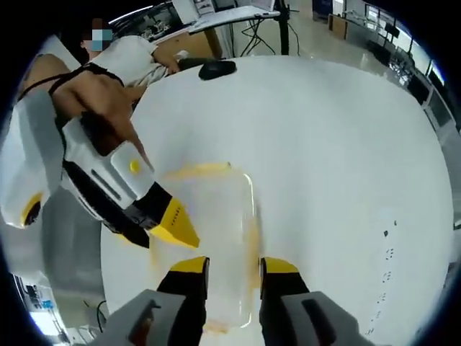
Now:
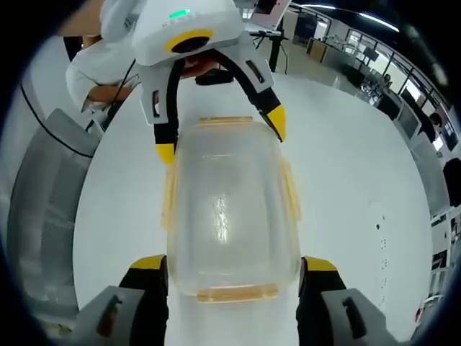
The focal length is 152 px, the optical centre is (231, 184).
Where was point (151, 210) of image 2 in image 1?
hidden
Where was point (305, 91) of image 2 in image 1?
[318, 74]
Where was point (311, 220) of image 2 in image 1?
[303, 227]
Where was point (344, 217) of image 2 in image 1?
[345, 226]
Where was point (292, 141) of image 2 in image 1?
[294, 137]
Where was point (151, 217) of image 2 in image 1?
hidden
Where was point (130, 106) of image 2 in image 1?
[143, 109]
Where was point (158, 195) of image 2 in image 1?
hidden
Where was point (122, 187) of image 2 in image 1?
hidden
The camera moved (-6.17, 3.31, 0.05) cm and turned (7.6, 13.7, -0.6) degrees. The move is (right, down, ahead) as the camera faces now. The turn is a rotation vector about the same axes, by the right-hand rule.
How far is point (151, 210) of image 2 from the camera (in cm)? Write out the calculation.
In image 1: hidden, so can't triangulate
Depth by eye: about 18.8 cm
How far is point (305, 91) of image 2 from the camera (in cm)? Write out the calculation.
In image 1: (318, 74)
Lens distortion: too large to triangulate
Depth by eye: about 34.3 cm
